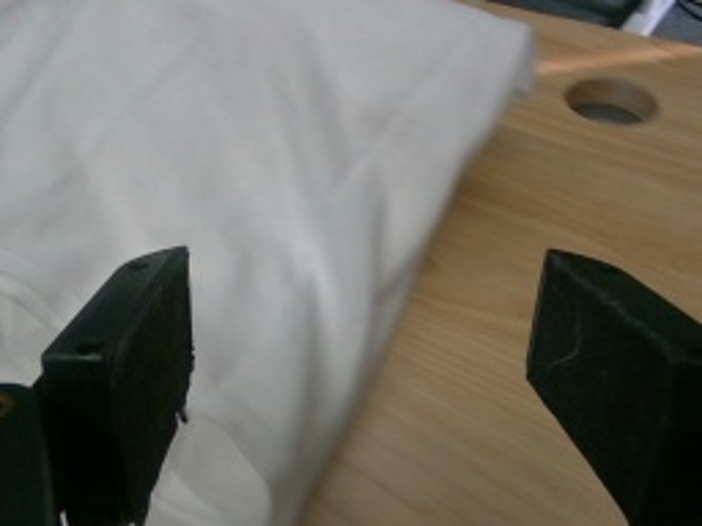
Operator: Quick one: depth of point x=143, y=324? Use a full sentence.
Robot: Point x=143, y=324 is at a depth of 0.076m.
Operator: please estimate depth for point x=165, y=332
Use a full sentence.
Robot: Along the camera's viewing axis, point x=165, y=332 is 0.085m out.
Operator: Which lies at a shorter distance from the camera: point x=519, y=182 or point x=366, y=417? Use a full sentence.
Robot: Between point x=519, y=182 and point x=366, y=417, the one more in the foreground is point x=366, y=417.
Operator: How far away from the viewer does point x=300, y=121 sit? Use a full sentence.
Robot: Seen from the camera, point x=300, y=121 lies at a depth of 0.233m.
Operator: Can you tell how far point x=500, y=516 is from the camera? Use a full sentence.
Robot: The picture puts point x=500, y=516 at a depth of 0.186m.
